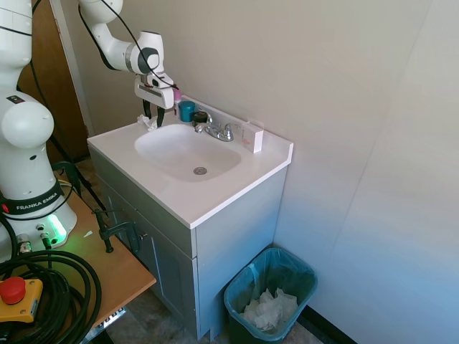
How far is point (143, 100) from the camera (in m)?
1.135
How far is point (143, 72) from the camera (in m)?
0.934
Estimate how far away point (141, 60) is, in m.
0.903
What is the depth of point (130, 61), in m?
0.908
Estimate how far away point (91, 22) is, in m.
0.779
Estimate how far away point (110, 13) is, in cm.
72.6
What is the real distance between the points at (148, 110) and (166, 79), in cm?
18.1
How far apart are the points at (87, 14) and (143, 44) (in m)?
0.200
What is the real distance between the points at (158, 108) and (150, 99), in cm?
4.6
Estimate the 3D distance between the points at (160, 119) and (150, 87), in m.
0.128
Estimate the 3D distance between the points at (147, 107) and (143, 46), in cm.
27.9
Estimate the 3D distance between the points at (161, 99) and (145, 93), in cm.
9.2
